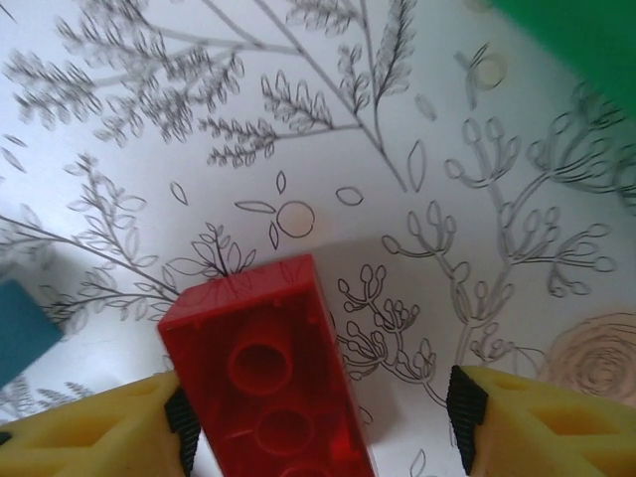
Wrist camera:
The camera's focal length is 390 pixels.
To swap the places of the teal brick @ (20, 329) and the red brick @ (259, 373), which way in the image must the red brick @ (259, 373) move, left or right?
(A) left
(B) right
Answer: (A) left
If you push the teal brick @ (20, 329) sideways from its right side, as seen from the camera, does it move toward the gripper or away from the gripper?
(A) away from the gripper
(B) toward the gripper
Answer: (A) away from the gripper
